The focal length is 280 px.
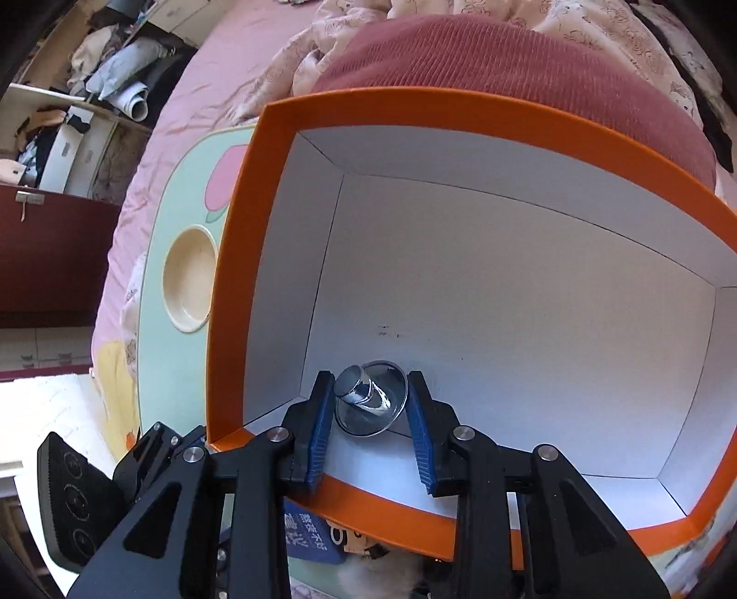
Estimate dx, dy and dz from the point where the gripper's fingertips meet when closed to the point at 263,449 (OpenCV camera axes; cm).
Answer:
(-3.0, 0.4, -5.7)

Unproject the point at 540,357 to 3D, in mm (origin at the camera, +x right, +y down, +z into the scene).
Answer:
(76, 20, 105)

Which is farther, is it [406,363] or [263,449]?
[406,363]

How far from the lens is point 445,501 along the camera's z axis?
0.101 metres

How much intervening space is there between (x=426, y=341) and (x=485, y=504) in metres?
0.078

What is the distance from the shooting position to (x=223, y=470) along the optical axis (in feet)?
0.223

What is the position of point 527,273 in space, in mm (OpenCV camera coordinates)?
(70, -16, 108)

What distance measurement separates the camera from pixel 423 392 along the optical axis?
10.1 centimetres

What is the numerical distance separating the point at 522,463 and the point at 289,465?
0.225ft

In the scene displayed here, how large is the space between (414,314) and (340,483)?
84 millimetres

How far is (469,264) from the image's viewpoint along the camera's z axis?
11.6 centimetres

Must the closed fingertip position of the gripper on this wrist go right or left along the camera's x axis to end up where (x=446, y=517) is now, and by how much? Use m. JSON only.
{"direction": "right", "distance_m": 0.036}

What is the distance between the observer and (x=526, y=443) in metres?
0.106

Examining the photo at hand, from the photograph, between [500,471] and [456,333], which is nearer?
[500,471]

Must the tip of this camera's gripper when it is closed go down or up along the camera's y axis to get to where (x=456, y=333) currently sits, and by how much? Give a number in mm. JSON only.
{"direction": "up", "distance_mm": 27}

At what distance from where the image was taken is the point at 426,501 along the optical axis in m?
0.104

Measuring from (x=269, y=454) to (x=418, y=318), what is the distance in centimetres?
8.2

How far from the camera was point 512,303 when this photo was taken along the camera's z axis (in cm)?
11.0

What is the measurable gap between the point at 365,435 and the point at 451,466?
4.8cm

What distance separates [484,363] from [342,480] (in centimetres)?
8.2

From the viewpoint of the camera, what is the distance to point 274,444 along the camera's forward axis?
0.075 m

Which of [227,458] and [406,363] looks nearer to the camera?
[227,458]

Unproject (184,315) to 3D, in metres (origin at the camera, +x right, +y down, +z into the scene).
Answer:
(-0.136, 0.003, 0.187)

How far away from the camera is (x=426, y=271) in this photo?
12.3cm

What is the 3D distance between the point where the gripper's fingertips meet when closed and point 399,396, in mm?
22
